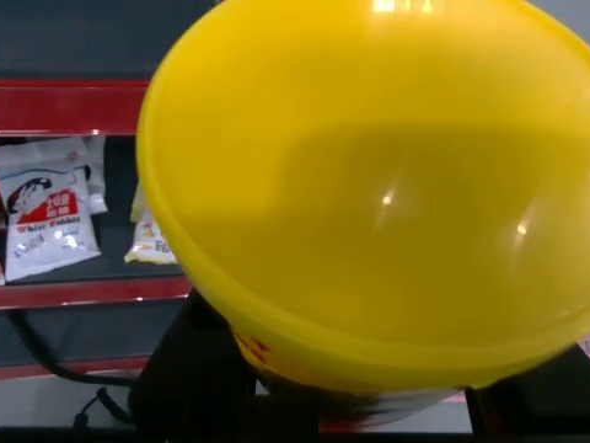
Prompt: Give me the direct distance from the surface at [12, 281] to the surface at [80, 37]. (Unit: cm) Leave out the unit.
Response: 50.1

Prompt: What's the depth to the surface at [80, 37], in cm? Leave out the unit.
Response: 30.5

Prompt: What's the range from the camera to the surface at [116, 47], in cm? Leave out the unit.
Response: 30.1

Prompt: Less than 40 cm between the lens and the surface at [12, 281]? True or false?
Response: false

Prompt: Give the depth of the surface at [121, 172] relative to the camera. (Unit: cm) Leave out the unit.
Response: 74.1

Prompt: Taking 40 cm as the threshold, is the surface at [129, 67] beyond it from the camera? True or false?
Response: false

